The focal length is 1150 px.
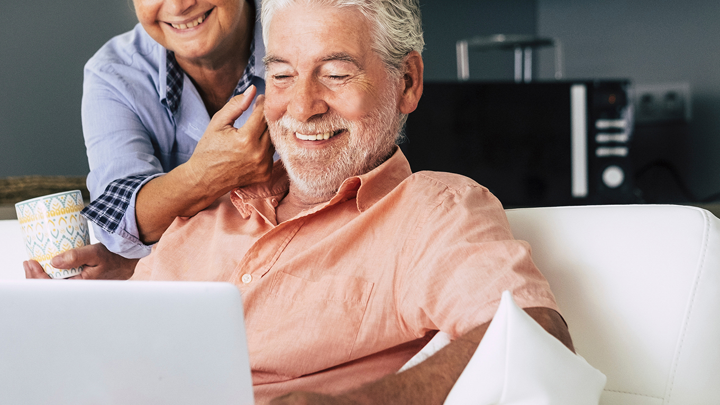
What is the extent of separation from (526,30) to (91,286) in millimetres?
3496

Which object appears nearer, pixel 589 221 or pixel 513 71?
pixel 589 221

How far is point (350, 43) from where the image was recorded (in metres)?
1.47

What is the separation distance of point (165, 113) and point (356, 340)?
63 centimetres

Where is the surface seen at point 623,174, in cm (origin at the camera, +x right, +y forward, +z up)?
(80, 352, 8)

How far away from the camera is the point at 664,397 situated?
1327 mm

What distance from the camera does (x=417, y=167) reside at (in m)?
3.35

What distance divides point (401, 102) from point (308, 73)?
149 mm

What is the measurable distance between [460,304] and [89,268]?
1.97 ft

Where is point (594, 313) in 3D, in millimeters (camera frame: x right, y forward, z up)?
(281, 1395, -133)

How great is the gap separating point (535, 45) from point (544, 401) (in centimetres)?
287

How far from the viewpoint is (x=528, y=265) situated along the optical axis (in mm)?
1295

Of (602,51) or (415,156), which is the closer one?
(415,156)

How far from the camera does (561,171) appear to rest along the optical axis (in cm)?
346

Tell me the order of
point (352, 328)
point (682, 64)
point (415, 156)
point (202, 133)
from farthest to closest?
point (682, 64) > point (415, 156) > point (202, 133) > point (352, 328)

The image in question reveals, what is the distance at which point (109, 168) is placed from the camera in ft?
5.79

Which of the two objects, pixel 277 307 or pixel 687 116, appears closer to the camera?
pixel 277 307

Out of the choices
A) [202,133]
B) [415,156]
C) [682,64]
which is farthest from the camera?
[682,64]

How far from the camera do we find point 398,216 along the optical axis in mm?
1414

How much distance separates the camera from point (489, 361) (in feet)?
3.73

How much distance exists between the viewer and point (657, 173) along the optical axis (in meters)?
3.95

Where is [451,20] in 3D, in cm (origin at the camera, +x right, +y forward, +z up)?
(33, 419, 66)

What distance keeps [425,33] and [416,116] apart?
1.03 metres
